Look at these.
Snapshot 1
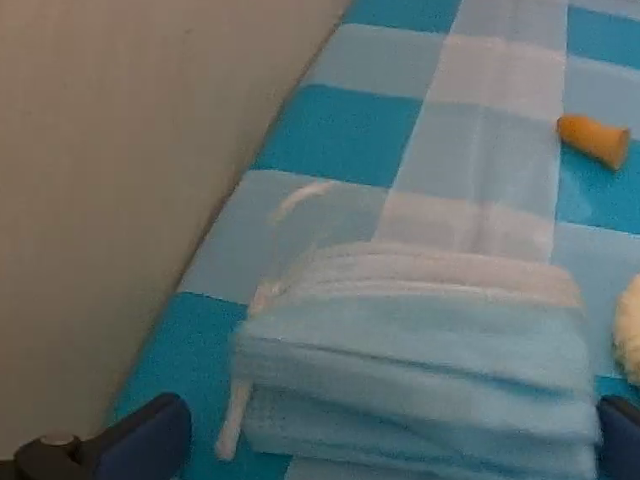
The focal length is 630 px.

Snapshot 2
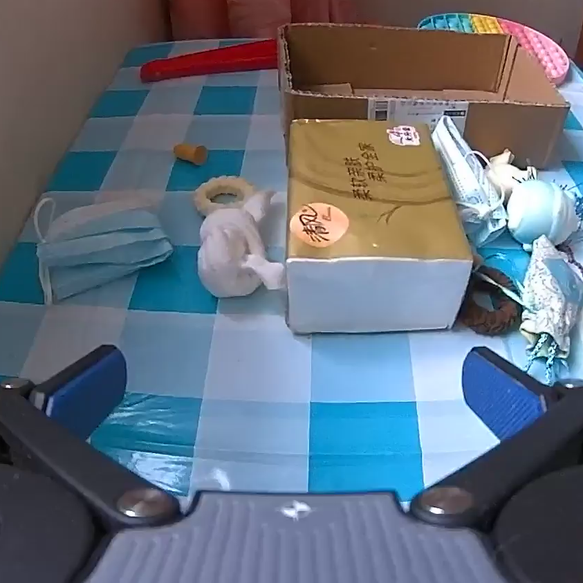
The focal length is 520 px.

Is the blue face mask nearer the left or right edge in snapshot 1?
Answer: Right.
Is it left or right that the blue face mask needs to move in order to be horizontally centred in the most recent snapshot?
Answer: Right.
